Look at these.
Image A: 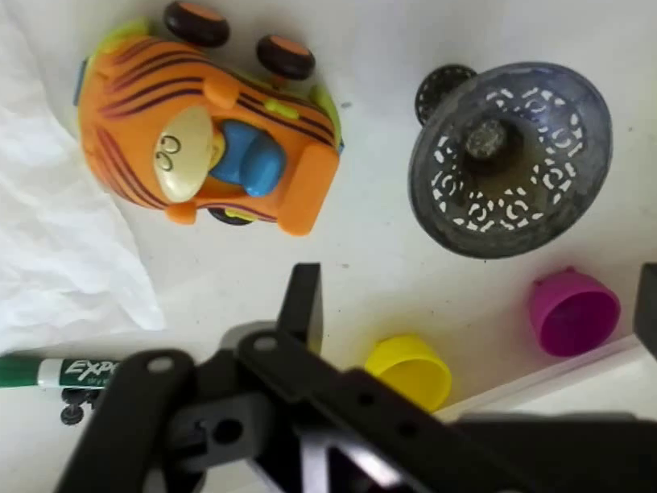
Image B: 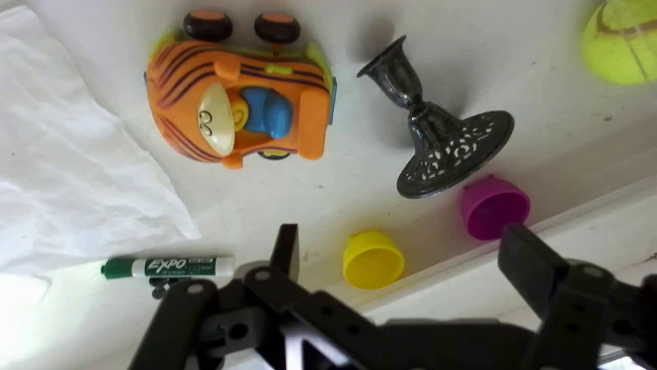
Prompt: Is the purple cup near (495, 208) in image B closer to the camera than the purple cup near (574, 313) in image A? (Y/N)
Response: Y

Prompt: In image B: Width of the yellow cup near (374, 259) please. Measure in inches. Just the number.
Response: 2.3

